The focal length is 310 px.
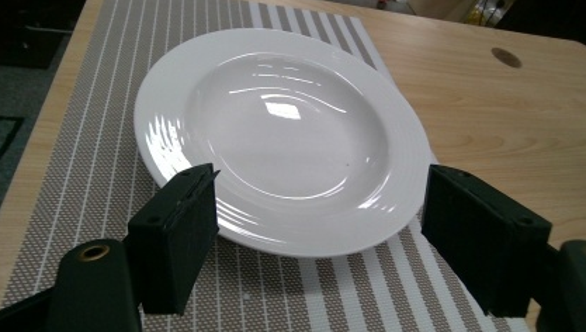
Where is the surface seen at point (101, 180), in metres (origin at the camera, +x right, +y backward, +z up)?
(-0.121, -0.193, -0.009)

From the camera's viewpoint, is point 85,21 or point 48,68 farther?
point 48,68

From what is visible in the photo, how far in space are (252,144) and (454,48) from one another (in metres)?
0.355

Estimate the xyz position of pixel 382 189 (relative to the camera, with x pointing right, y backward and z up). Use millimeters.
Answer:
(61, -207, -16)

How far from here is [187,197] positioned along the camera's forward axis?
0.256 ft

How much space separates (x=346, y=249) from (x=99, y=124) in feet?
0.626

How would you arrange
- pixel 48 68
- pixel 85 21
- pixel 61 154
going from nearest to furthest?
1. pixel 61 154
2. pixel 85 21
3. pixel 48 68

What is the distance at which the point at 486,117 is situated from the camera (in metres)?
0.342

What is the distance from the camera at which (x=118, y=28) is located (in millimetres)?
283

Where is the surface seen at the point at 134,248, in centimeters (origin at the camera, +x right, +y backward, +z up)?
(-3.4, -6.5, -1.8)

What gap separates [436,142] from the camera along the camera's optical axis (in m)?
0.295

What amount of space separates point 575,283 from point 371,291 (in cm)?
14.7

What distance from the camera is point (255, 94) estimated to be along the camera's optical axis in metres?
0.257

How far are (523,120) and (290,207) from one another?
32.5 centimetres

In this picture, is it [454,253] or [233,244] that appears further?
[233,244]

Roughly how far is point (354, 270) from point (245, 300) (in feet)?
0.237

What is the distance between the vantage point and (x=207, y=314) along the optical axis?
0.163 m

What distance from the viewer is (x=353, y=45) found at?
0.365 metres

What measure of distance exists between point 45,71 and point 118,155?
1.178 metres

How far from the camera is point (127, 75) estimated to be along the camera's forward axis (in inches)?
9.91

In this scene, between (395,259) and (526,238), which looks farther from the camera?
(395,259)

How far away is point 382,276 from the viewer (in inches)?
7.85

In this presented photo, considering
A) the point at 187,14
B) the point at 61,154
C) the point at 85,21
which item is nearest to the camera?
the point at 61,154
